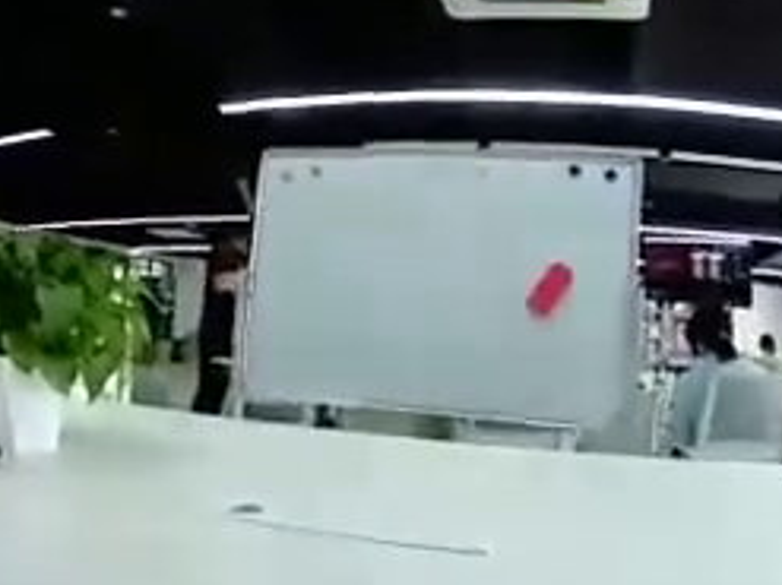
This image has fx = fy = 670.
Input: What's the actual width across the whiteboard at [400, 257]?
A: 59 centimetres
B: 14 centimetres
C: 29 centimetres
D: 122 centimetres
Output: A
Input: distance the plant at [55, 305] and the whiteboard at [400, 257]
A: 141 centimetres
B: 88 centimetres
C: 227 centimetres
D: 365 centimetres
Output: B
Input: Please estimate the real-world length of the whiteboard at [400, 257], taking its longest visible dimension.
A: 47 centimetres
B: 91 centimetres
C: 178 centimetres
Output: B
Input: Camera-to-whiteboard at [400, 257] range?
A: 68 centimetres
B: 327 centimetres
C: 31 centimetres
D: 149 centimetres
Output: D
